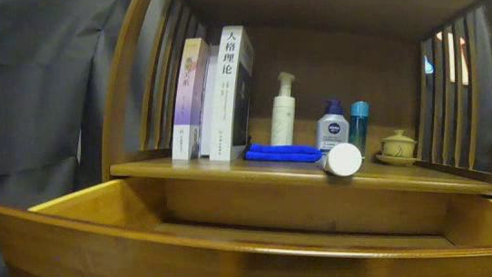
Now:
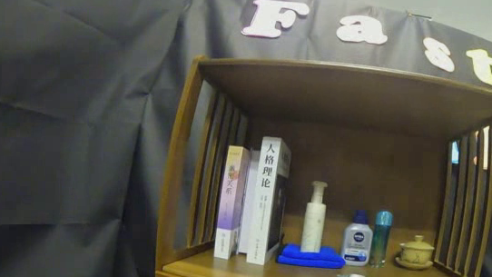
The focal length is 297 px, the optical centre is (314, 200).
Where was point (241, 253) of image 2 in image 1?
[204, 155]
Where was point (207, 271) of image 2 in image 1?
[165, 165]
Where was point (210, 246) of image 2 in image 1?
[167, 151]
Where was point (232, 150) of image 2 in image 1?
[189, 43]
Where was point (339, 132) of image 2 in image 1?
[302, 34]
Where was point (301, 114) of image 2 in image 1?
[263, 15]
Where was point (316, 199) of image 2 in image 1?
[284, 92]
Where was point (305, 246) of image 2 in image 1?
[275, 141]
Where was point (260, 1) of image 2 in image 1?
out of view
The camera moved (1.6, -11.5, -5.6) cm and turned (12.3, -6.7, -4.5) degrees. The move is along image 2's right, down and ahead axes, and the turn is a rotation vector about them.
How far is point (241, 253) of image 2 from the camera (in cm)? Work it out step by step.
Match in image 1: (204, 155)
Lens distortion: too large to triangulate
Depth by eye ≈ 58.9 cm
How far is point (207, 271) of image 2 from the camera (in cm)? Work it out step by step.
Match in image 1: (165, 165)
Lens distortion: too large to triangulate
Depth by eye ≈ 44.2 cm
